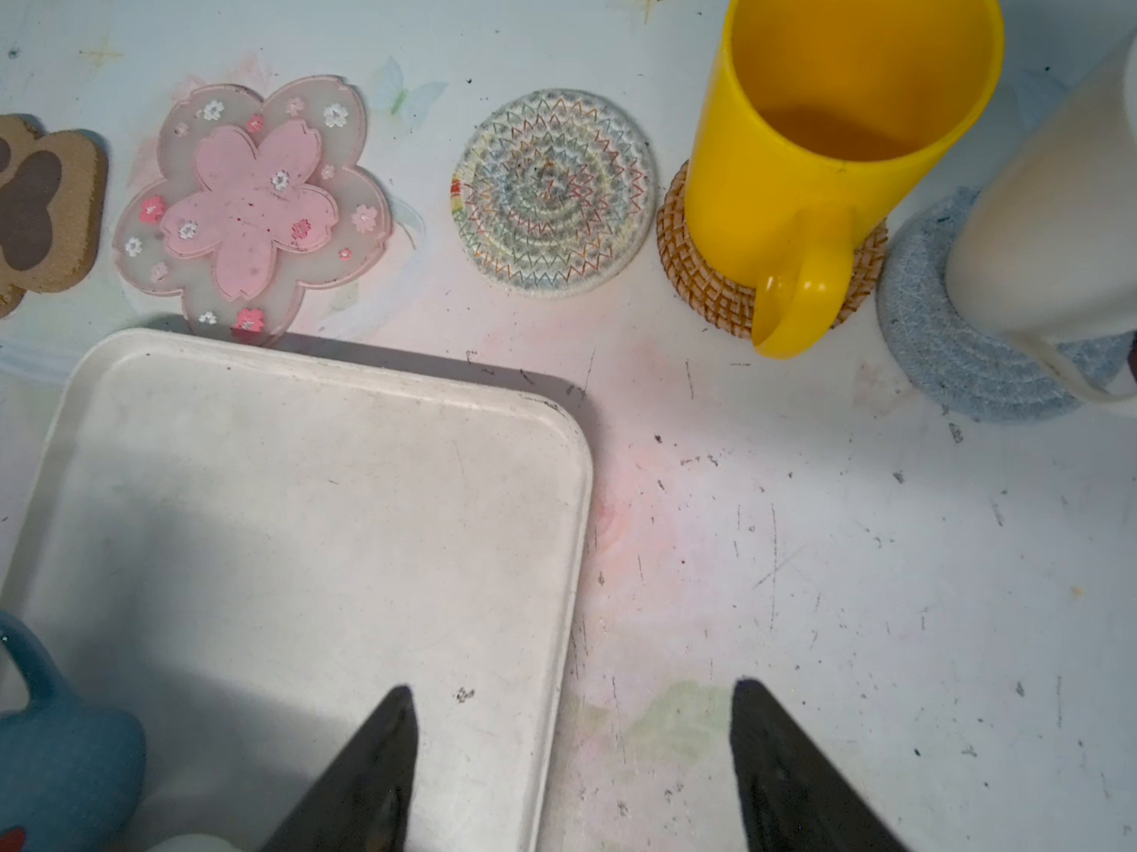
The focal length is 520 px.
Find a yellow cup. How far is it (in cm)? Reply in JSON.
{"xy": [857, 66], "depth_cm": 19.9}
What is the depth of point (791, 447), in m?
0.238
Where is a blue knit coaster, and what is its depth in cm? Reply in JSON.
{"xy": [959, 365], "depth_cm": 23.2}
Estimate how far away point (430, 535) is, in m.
0.242
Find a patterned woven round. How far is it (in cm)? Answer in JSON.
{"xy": [553, 196], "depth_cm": 26.5}
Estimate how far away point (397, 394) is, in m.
0.256
